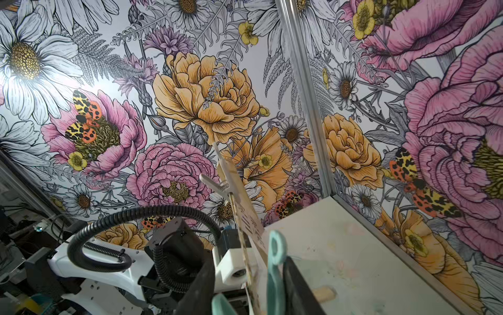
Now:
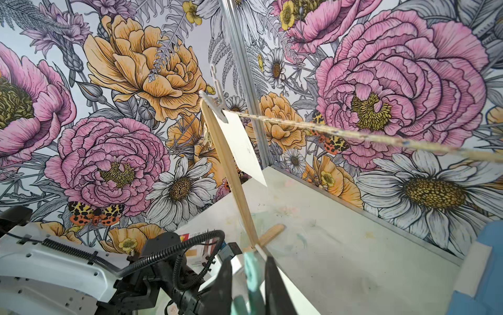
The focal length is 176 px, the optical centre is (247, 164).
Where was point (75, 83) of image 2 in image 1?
[146, 116]
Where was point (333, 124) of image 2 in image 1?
[433, 175]
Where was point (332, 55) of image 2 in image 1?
[438, 75]
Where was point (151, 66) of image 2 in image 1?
[205, 94]
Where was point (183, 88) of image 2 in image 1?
[235, 112]
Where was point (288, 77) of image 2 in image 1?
[360, 99]
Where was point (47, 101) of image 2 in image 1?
[128, 132]
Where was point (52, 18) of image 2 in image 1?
[131, 66]
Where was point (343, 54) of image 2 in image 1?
[463, 75]
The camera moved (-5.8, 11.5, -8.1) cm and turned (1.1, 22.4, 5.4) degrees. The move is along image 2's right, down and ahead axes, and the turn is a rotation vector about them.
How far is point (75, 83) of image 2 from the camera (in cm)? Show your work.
Same point in image 1: (146, 116)
Lens distortion: small, but non-square pixels can throw off triangulation
Estimated depth ≈ 49.0 cm
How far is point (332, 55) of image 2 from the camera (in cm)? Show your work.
Same point in image 1: (438, 75)
Lens distortion: small, but non-square pixels can throw off triangulation
Estimated depth ≈ 45.1 cm
